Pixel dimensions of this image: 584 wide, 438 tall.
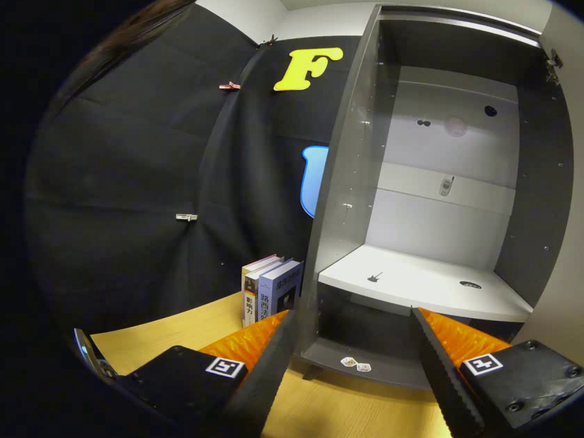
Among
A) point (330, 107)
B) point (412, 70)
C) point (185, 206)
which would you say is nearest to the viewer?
point (412, 70)

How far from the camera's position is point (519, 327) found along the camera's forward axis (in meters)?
0.154

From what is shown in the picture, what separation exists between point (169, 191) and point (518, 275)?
1.114 m

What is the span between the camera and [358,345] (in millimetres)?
369

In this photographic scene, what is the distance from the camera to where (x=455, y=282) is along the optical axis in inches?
11.42

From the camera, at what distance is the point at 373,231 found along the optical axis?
516 millimetres

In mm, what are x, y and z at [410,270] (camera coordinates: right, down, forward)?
(211, 110, 356)

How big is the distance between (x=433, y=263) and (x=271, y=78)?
1036 mm

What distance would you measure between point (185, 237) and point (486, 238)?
3.524 feet

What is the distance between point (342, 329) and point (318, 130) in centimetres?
69.0

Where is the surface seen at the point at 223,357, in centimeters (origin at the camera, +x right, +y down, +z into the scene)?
(-4.1, 7.7, 9.0)

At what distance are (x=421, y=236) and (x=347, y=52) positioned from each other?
89.5 cm

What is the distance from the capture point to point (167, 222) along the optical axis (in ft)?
2.780

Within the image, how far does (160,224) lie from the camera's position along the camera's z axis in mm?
824

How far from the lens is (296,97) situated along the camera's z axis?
2.542ft

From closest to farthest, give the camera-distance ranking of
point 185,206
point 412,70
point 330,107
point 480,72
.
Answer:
point 480,72 < point 412,70 < point 330,107 < point 185,206

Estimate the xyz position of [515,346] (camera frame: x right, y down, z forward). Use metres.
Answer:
(0.091, 0.069, 0.044)

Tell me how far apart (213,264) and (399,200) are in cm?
84.1

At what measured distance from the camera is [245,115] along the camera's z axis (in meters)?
0.874

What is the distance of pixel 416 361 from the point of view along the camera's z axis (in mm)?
300

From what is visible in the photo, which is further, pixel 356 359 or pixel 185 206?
pixel 185 206

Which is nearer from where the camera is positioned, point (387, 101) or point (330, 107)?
point (387, 101)
